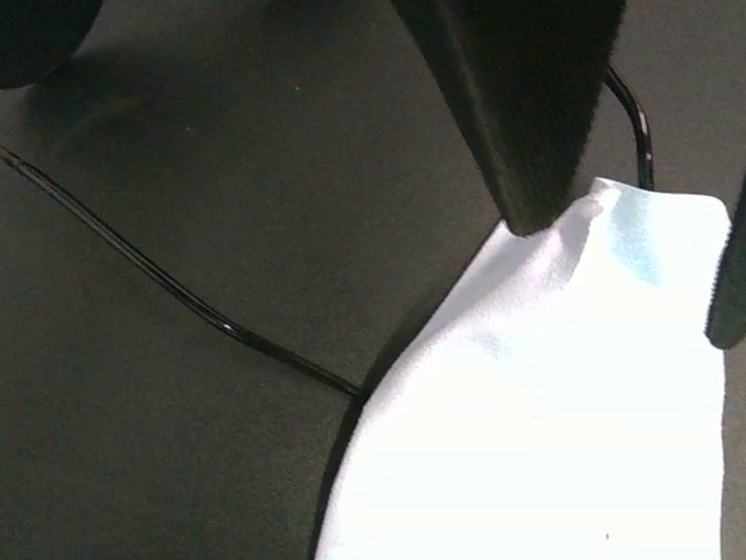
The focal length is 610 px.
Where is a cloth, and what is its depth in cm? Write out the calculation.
Position in the image: (521, 524)
Edge pixels: (364, 410), (721, 415)
Apparent size = √((721 - 364)² + (415 - 410)²) = 357 px
True size ≈ 9.2 cm
Depth = focal length × true size / apparent size = 610 × 9.2 / 357 = 15.7 cm
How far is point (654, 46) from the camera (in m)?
0.183
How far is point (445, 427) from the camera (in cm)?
15.2
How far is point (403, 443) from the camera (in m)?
0.150
